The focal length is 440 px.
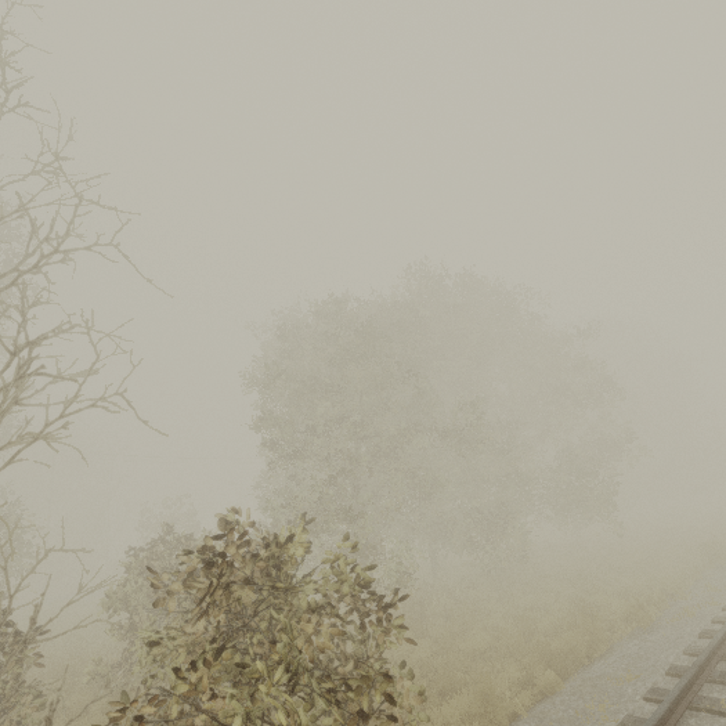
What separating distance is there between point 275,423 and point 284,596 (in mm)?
9565

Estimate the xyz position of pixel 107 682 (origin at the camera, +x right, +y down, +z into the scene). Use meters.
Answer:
(-2.72, 3.43, 4.78)

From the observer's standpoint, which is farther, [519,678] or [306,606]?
[519,678]

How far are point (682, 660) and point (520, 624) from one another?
13.4ft

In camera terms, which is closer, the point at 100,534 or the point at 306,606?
the point at 306,606

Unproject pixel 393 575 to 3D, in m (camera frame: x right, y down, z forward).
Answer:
(0.91, 6.22, 12.78)

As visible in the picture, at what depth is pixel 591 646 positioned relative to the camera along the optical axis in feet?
28.4

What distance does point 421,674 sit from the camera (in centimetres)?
899

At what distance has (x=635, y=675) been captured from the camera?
6.83 metres

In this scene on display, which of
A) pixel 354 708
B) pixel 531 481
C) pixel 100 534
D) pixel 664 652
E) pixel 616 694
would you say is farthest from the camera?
pixel 100 534

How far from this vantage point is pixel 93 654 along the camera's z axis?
1367cm

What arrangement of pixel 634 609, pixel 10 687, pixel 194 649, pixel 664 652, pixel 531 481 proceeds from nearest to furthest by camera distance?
pixel 194 649, pixel 10 687, pixel 664 652, pixel 634 609, pixel 531 481

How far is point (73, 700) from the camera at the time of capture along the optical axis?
9956 mm

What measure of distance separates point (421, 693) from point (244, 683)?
2114mm

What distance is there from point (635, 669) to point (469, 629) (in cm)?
502

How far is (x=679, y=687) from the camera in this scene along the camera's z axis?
18.7 ft

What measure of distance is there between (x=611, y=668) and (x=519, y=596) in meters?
7.31

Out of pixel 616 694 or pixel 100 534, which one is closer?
pixel 616 694

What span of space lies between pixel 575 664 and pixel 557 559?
475 inches

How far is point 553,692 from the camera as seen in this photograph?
23.5ft

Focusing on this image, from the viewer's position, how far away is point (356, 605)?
5.52 meters

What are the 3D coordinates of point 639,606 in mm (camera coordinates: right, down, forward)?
(6389, 5638, 9974)
